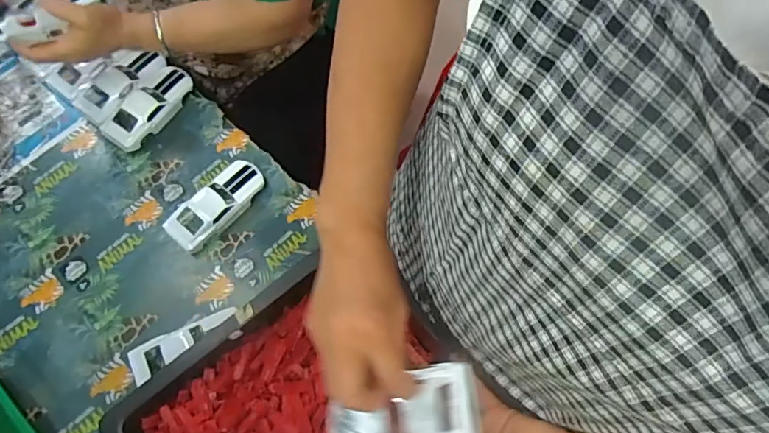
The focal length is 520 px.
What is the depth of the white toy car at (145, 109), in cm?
65.3
